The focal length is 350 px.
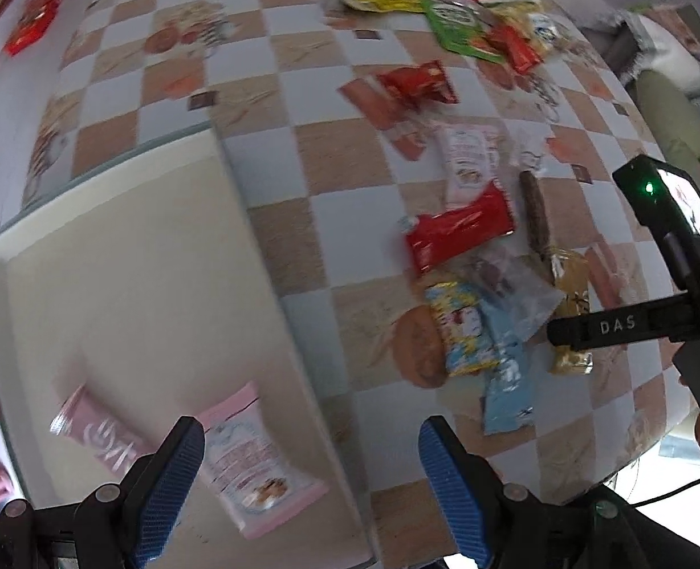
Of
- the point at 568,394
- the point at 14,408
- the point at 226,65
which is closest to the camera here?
the point at 14,408

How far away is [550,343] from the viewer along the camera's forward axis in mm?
221

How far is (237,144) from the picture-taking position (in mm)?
232

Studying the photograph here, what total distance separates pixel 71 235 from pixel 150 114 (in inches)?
4.66

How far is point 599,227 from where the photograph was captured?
0.848ft

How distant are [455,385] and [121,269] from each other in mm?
227

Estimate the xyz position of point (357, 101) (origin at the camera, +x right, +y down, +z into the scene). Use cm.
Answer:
(0.9, -14.6, 25.4)

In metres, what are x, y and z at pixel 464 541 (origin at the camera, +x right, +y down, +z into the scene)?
(0.030, 0.060, 0.065)

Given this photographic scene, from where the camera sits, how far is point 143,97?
23.6cm

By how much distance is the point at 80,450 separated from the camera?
0.514ft

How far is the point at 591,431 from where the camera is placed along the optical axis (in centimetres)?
21.0

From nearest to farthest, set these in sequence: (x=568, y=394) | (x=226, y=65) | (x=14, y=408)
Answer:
1. (x=14, y=408)
2. (x=568, y=394)
3. (x=226, y=65)

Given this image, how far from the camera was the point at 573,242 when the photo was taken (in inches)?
9.78

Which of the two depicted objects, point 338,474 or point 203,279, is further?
point 203,279

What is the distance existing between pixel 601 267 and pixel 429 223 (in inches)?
6.69

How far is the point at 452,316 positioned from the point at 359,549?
6.02 inches

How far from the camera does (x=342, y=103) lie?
0.252m

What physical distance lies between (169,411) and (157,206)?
0.441ft

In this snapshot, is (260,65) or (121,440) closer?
(121,440)

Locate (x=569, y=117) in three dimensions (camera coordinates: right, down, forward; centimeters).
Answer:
(23.8, -18.5, 29.3)

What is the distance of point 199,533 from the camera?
15.4 centimetres

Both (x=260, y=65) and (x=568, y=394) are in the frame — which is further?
(x=260, y=65)

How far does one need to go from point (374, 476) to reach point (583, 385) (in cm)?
17.4
